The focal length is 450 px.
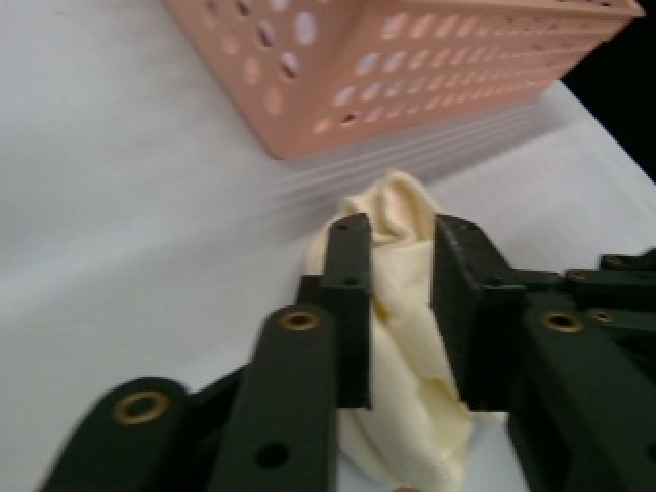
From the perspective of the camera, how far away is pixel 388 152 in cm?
21.7

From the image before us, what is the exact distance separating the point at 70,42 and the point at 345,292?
15.2 cm

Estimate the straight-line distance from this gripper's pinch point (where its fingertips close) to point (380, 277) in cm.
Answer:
3.5

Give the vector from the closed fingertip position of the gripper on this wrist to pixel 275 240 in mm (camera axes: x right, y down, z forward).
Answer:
(-36, -4, 51)

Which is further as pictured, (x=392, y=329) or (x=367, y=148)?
(x=367, y=148)

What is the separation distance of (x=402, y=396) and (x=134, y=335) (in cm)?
7.5

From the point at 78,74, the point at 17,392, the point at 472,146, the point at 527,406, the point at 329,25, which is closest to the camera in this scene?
the point at 527,406

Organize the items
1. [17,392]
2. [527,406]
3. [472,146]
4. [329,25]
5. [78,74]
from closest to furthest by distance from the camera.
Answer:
[527,406] → [17,392] → [329,25] → [78,74] → [472,146]

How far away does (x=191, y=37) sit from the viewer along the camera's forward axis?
18.9 centimetres

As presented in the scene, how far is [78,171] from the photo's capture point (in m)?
0.142

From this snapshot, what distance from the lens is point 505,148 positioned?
27.4cm

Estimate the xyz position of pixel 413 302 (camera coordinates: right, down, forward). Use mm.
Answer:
(26, 17, 136)

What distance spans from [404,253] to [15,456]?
4.73 inches

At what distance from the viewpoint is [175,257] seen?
14.2cm

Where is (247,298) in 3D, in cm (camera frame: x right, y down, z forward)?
(-2.6, 1.7, 14.6)

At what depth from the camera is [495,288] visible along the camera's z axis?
7.8 cm

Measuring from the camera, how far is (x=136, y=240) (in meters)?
0.139

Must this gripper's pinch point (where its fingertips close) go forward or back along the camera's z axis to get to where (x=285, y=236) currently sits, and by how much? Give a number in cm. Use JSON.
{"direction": "forward", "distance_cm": 5.4}

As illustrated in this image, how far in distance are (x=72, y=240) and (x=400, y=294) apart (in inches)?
3.83

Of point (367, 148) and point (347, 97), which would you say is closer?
point (347, 97)

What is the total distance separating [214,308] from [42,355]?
0.146 feet

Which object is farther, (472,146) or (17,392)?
(472,146)

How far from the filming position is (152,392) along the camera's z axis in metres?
0.062

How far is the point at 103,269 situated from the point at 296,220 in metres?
0.068

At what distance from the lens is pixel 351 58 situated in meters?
0.138

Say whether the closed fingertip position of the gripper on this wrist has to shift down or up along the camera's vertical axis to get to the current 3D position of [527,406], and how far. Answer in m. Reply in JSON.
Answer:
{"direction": "down", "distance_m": 0.024}

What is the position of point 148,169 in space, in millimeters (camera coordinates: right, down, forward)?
(-60, -26, 153)
